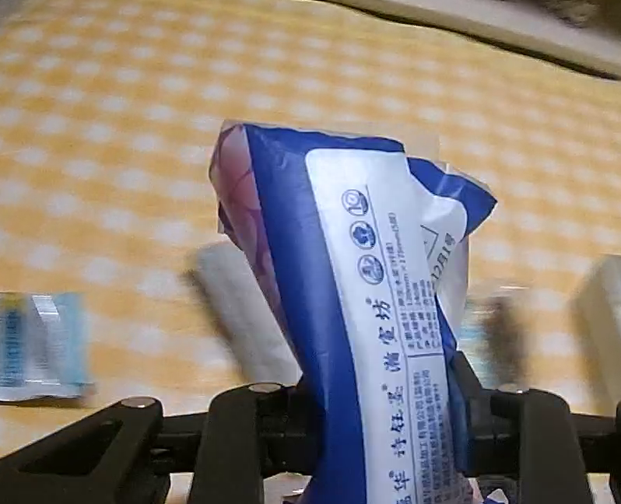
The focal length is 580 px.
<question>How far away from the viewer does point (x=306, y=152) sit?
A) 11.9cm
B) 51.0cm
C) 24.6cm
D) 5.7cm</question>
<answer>A</answer>
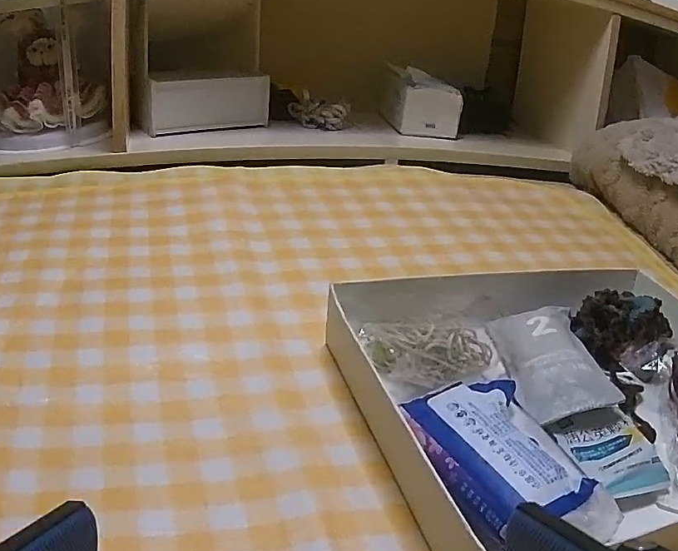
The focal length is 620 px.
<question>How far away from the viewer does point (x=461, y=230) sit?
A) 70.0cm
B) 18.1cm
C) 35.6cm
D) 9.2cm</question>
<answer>A</answer>
